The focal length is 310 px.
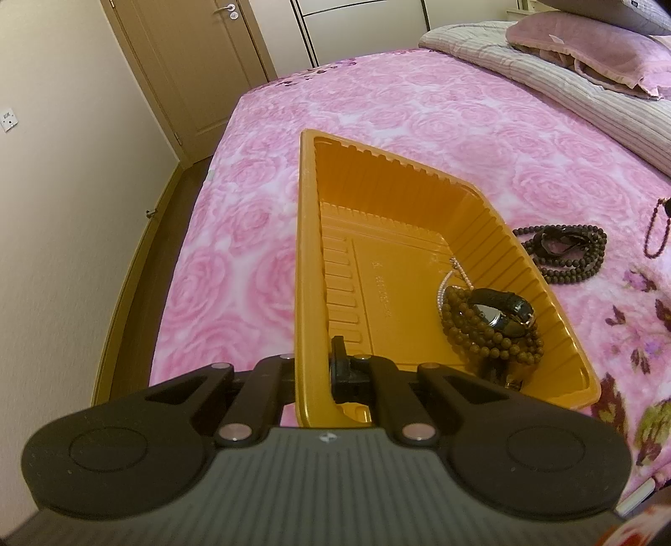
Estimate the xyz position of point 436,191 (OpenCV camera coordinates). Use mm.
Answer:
(115, -79, 314)

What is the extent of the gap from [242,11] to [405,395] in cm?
223.1

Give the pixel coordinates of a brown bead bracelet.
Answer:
(482, 331)

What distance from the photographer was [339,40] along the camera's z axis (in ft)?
5.71

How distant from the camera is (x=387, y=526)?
0.115 ft

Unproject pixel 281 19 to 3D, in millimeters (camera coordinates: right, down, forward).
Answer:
(-306, -1583, 1541)

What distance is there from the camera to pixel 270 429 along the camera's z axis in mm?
61

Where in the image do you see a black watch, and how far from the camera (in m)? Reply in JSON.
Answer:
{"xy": [501, 308], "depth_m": 0.201}

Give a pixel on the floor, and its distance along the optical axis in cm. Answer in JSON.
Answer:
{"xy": [155, 280], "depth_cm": 139.4}

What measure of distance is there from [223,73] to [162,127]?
1.954 ft

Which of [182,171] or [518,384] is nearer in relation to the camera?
[518,384]

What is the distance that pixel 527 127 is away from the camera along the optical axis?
0.48m

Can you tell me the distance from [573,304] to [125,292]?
1.60 meters

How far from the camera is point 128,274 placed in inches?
52.65

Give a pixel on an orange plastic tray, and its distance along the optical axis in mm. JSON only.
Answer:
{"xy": [377, 197], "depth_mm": 308}

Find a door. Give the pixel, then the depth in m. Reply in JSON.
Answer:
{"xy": [188, 63], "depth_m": 1.621}

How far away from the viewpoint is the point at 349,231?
0.28m

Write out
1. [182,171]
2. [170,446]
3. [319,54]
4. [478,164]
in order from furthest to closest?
[182,171]
[319,54]
[478,164]
[170,446]

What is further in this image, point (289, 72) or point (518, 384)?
point (289, 72)

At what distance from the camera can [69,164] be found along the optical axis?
3.225 feet

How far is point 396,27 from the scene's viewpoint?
1.70 m

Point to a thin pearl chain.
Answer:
(444,283)

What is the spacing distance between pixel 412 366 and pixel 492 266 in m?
0.14
